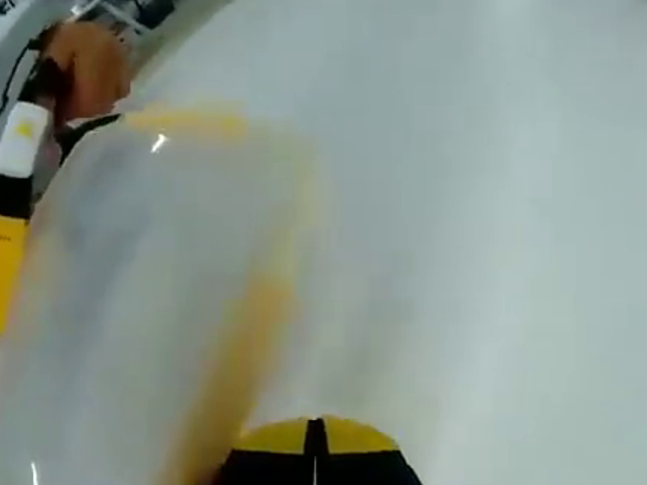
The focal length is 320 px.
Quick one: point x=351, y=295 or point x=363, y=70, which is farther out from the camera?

point x=363, y=70

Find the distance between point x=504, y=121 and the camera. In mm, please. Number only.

189

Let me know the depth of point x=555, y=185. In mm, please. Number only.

163

